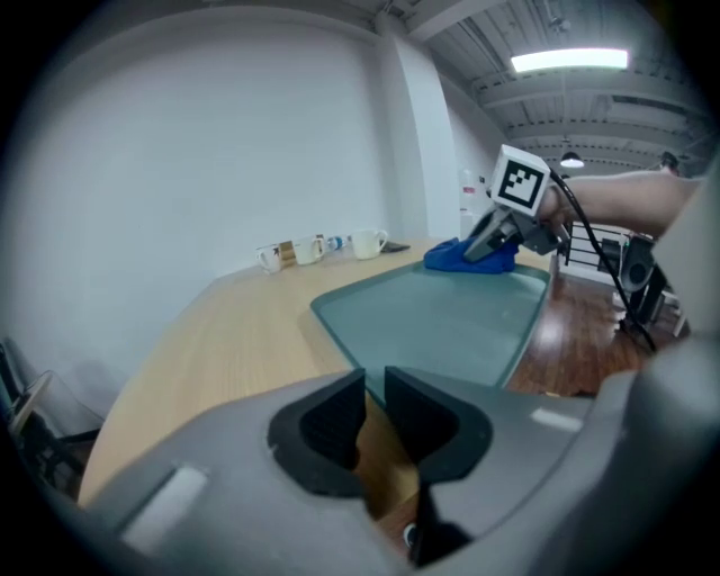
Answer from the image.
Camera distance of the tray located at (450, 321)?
0.173 meters
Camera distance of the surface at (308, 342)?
0.179 meters
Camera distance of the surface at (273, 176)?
0.733 meters
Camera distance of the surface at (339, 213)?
0.976 meters
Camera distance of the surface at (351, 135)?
0.868 meters
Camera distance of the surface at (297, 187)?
0.813 meters
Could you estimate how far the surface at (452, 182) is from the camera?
1.098 meters
